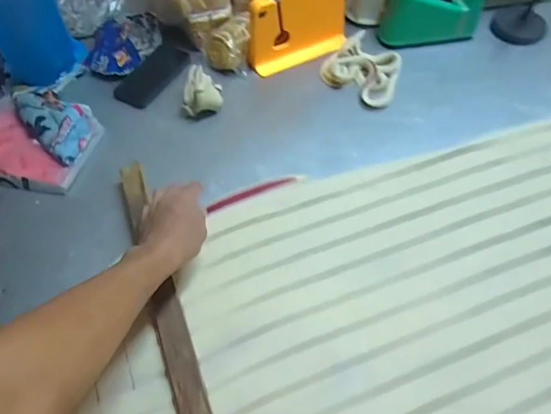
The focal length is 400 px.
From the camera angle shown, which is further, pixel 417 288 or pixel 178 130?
pixel 178 130

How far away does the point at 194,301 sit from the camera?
54.5 cm

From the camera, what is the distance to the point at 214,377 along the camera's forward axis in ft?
1.64

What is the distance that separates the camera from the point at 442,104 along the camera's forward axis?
2.582ft

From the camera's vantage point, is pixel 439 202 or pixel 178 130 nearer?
pixel 439 202

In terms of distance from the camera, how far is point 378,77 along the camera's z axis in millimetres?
802

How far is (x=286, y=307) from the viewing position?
0.56 meters

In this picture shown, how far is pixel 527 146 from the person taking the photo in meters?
0.72

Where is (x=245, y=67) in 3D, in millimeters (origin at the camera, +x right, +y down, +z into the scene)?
(-62, -282, 814)

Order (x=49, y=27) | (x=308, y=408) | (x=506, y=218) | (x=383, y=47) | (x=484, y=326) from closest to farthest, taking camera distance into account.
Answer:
1. (x=308, y=408)
2. (x=484, y=326)
3. (x=506, y=218)
4. (x=49, y=27)
5. (x=383, y=47)

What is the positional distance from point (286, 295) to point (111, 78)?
22.00 inches

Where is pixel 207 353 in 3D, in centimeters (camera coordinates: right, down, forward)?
(-8.8, 18.8, 51.2)

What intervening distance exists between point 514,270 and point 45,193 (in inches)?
28.62

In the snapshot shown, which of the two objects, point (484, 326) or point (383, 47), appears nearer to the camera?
point (484, 326)

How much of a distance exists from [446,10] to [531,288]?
55.2 centimetres

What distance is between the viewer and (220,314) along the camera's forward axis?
1.784 feet

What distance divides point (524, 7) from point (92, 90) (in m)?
0.90

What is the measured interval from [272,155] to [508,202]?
0.39 metres

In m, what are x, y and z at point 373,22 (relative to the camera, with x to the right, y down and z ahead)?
(0.208, -0.395, 0.879)

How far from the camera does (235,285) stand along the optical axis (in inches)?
22.45

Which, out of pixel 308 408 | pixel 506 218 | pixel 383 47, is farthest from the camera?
pixel 383 47

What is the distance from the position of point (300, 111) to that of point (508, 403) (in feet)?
1.79

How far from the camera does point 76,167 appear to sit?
26.11 inches
